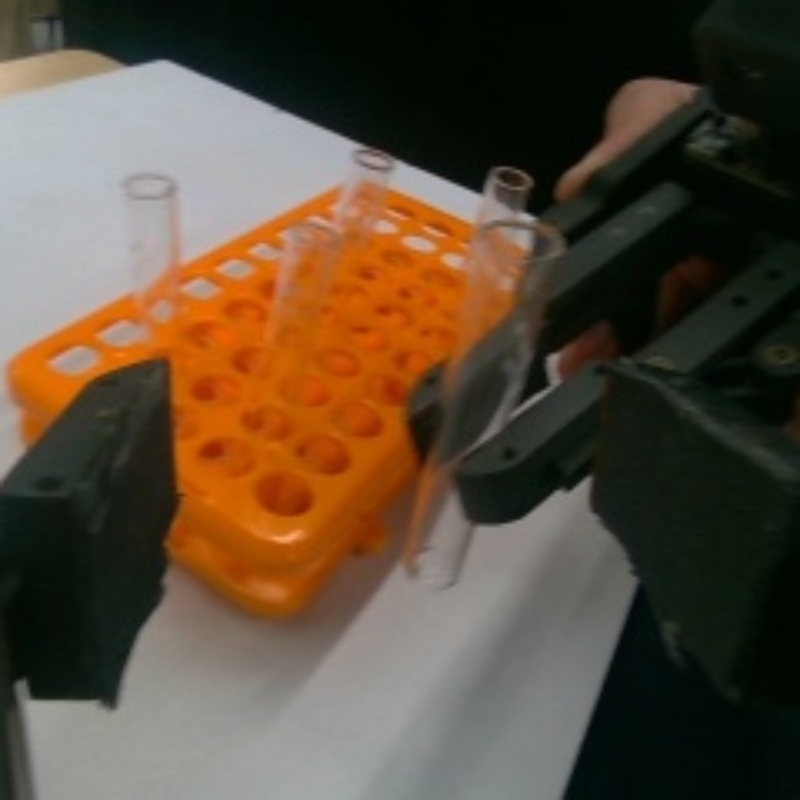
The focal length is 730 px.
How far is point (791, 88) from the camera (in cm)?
15.8
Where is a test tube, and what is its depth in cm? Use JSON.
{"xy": [488, 395], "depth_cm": 14.2}
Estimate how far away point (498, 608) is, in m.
0.263
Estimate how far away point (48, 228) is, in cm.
39.8
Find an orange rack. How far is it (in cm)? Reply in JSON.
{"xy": [291, 478], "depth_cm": 22.7}
